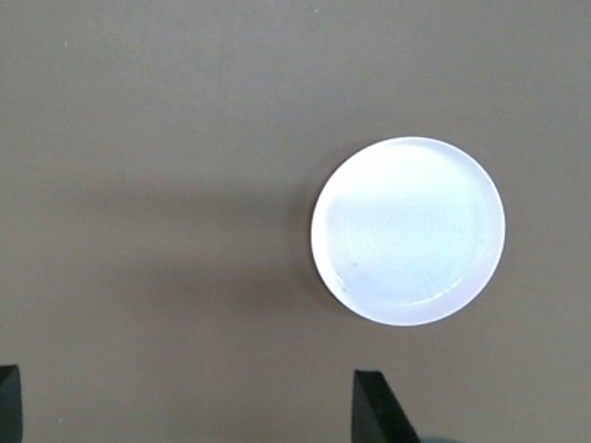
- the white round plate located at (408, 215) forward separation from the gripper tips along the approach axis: 15 in
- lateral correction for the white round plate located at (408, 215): right
